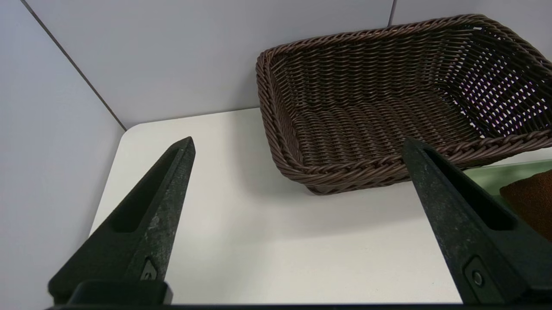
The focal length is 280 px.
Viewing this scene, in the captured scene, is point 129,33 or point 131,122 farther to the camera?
point 131,122

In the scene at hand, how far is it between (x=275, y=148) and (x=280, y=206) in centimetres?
10.1

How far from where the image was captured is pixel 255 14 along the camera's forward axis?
0.323m

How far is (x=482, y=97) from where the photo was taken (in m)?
0.344

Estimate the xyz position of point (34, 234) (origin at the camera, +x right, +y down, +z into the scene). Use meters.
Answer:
(-0.238, 0.082, 0.275)

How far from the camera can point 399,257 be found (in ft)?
0.916

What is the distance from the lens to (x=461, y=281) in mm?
82

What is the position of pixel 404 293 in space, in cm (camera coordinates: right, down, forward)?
(12.3, 13.2, 25.9)

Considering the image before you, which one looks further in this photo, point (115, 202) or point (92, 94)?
point (92, 94)

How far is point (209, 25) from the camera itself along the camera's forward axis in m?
0.329

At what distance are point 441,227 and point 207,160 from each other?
0.326m

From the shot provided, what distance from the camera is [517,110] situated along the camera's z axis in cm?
30.5

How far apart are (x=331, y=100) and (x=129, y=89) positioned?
28.8 cm

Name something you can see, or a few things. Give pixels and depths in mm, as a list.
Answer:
- dark basket (388,107): 391 mm

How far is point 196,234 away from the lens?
1.048 ft

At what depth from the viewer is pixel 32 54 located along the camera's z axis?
300mm

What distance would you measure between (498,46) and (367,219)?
25.3 centimetres

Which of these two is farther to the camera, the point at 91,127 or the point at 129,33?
the point at 91,127
